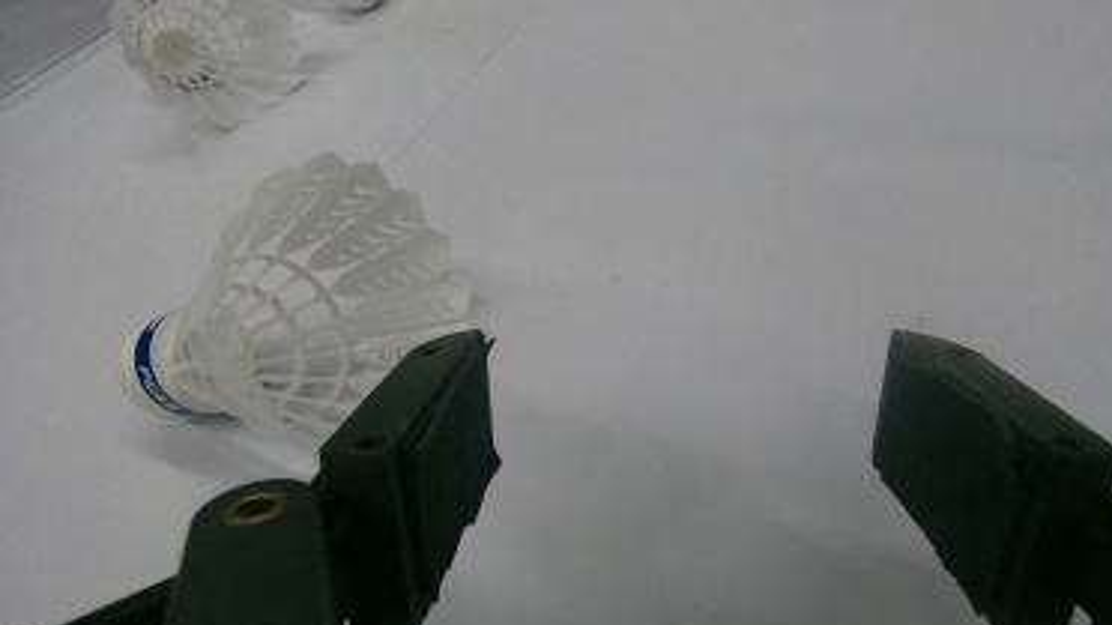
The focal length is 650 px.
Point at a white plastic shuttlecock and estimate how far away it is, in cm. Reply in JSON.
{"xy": [333, 291], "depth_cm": 15.0}
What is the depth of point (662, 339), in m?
0.155
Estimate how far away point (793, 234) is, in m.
0.170
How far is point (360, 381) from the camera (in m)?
0.157
